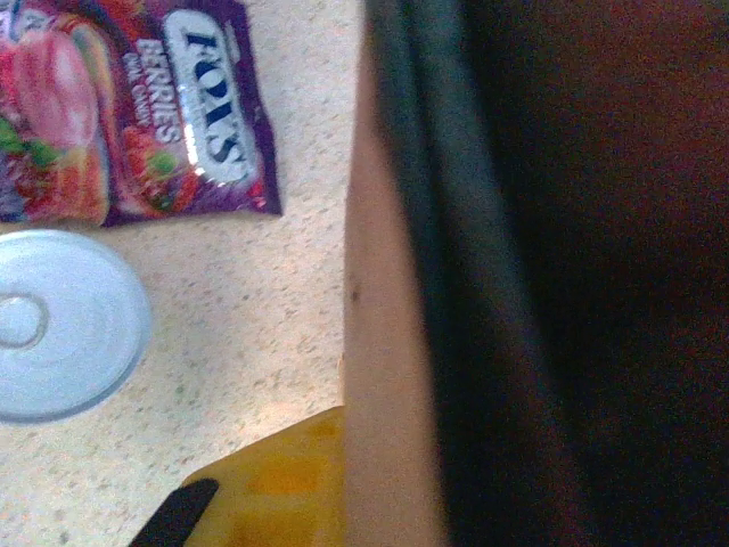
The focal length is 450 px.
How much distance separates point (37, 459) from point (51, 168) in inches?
5.60

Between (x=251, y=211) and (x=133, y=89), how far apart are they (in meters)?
0.09

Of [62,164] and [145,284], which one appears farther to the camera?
[145,284]

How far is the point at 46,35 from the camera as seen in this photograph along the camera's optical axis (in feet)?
0.66

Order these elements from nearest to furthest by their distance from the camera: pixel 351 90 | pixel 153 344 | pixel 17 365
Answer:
pixel 17 365, pixel 153 344, pixel 351 90

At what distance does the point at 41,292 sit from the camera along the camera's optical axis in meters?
0.17

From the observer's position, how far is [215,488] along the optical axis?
61 mm

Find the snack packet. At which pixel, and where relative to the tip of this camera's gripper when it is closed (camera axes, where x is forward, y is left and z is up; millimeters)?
[127,113], offset (122, 118, 112)

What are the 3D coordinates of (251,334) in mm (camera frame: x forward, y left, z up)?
(267, 68, -37)

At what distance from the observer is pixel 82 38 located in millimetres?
206

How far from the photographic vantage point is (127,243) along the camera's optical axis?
240mm

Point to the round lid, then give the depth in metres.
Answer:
(63, 326), 0.174 metres

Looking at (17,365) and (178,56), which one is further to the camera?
(178,56)

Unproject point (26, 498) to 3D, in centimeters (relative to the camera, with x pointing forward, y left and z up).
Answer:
(21.2, 16.3, -10.9)

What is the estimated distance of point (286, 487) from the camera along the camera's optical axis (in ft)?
0.24

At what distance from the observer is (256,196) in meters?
0.25

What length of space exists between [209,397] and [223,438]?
0.03 metres

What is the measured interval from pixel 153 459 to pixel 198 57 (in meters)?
0.22

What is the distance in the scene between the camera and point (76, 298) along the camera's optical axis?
0.18 metres
